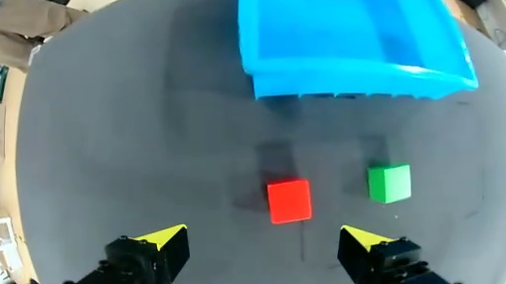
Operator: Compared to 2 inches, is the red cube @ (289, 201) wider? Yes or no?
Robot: no
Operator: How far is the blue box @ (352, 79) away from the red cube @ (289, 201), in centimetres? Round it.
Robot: 10 centimetres
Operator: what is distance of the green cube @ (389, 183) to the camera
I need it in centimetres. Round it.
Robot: 15 centimetres
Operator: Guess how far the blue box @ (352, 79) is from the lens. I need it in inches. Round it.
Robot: 5 inches
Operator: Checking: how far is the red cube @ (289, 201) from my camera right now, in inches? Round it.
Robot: 6 inches
